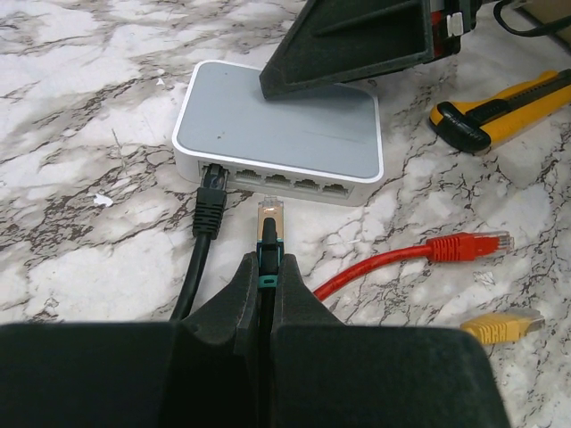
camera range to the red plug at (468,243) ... 17.1 centimeters
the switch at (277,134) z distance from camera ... 17.4 centimeters
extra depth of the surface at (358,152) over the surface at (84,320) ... 3.8 centimeters
